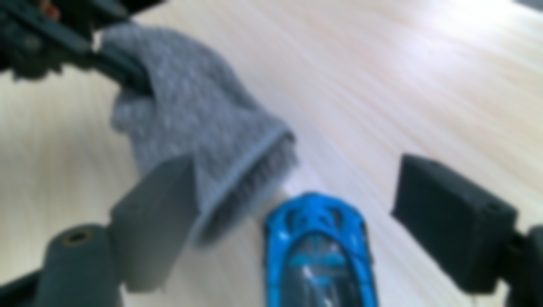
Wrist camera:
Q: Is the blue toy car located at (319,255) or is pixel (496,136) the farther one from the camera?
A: pixel (496,136)
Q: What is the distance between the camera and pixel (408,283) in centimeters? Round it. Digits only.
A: 18
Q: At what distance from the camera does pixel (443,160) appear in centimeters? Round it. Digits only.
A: 22
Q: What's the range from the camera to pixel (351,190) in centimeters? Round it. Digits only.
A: 21
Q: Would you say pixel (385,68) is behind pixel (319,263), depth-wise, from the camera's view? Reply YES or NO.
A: YES.
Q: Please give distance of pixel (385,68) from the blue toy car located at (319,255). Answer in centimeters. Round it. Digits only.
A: 20
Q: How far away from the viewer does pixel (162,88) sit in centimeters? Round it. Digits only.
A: 17
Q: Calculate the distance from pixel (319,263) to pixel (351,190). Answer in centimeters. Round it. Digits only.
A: 7
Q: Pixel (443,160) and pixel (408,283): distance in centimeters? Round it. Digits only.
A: 10
